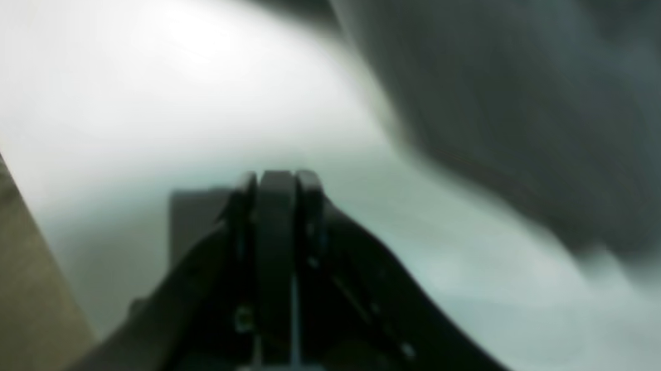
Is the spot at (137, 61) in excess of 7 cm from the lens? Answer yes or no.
Yes.
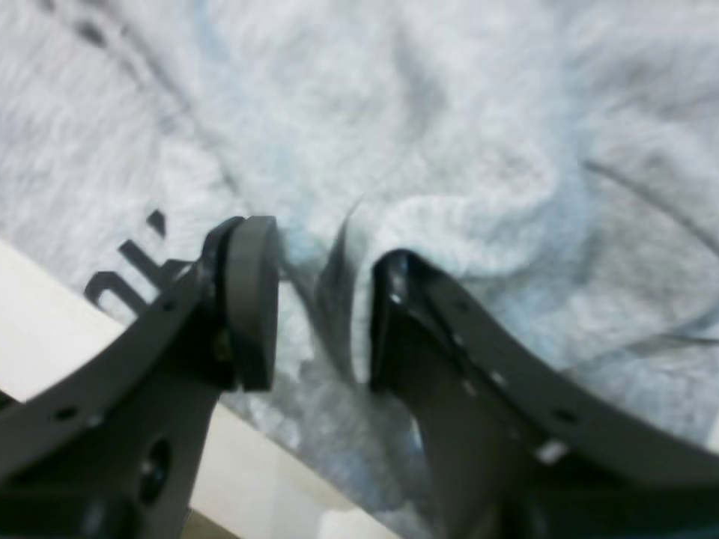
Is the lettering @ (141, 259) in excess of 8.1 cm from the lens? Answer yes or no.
Yes.
